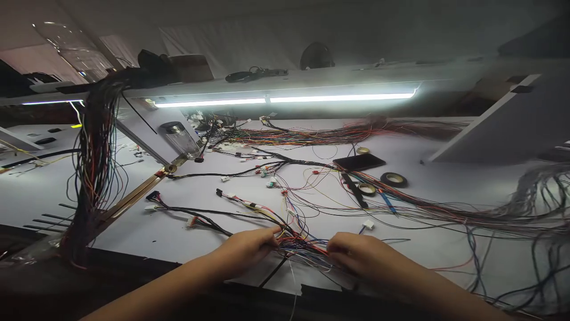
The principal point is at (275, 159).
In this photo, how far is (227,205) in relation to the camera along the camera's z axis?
40.0cm

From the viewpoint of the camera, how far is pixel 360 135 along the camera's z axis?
651 millimetres

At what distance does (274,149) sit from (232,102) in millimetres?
350

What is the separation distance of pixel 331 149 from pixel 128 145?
1.075 m

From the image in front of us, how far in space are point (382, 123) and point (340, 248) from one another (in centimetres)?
77.0

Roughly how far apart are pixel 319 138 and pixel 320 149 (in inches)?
3.75

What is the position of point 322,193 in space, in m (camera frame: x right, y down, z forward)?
(0.138, 0.132, 0.412)

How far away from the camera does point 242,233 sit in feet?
0.887

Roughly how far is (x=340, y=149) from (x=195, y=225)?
595mm

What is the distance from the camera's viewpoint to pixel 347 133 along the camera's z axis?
674mm

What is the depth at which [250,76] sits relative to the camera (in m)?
0.309

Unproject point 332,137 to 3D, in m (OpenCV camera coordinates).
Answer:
(0.270, -0.136, 0.659)

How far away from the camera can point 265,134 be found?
71.7 cm

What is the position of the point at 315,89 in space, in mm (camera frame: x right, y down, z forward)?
(81, -185, 281)

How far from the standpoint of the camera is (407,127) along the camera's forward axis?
66.5 centimetres

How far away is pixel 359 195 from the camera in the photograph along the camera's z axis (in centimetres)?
40.0

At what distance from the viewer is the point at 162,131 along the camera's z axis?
510mm
